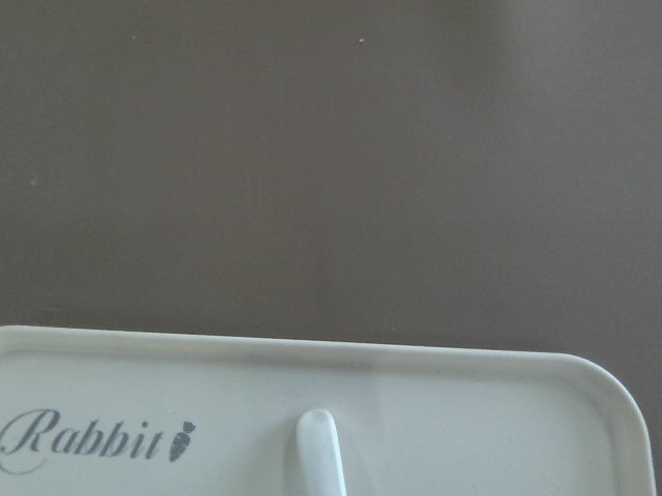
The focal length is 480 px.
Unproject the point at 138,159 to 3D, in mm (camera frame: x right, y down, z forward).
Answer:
(-101, -48, 251)

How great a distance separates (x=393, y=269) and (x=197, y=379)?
104 millimetres

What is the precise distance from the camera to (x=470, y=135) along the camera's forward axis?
0.25 meters

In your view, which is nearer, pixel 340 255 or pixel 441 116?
pixel 340 255

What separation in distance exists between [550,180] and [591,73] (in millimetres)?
70

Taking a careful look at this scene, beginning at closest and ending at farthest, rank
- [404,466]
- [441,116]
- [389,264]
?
[404,466], [389,264], [441,116]

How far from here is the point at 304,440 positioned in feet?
0.69

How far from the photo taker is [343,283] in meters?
0.23

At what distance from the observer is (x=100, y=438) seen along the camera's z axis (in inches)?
8.29

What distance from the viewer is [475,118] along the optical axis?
0.26 meters

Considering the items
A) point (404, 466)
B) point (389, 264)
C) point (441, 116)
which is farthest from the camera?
point (441, 116)

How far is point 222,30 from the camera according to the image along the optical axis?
0.27 m

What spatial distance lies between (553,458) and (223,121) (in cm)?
22.6

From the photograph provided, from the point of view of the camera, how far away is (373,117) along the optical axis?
0.26 metres

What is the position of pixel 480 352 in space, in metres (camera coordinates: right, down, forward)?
(0.066, 0.045, 0.214)

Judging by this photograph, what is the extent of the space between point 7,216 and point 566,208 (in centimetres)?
28.2

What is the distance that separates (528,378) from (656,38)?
0.21 meters

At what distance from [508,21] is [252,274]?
201 mm

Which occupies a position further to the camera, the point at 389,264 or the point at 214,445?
the point at 389,264

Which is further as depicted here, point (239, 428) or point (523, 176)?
point (523, 176)

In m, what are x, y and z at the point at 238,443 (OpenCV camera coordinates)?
(-0.040, 0.084, 0.209)

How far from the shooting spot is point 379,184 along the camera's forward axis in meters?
0.24

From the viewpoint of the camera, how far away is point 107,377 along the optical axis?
0.22 m
